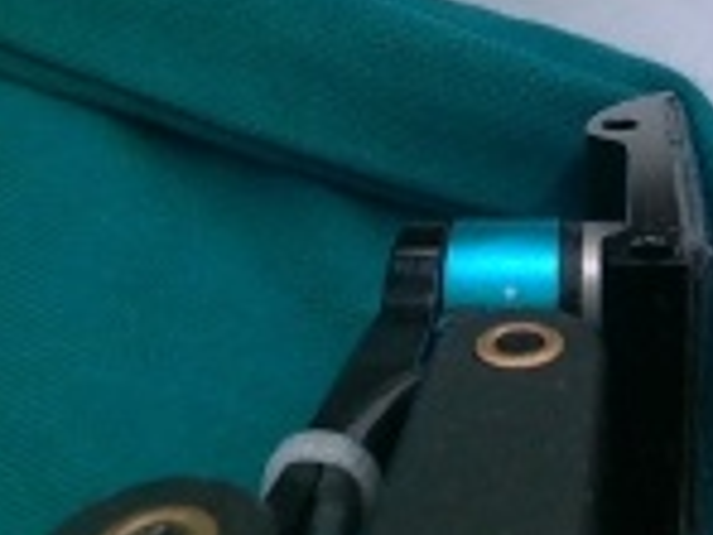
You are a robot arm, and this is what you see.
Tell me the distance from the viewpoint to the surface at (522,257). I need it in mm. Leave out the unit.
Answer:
90
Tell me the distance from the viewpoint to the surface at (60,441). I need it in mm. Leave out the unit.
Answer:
134
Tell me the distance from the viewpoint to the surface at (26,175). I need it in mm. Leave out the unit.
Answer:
171
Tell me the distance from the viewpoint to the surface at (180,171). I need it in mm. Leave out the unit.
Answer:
173
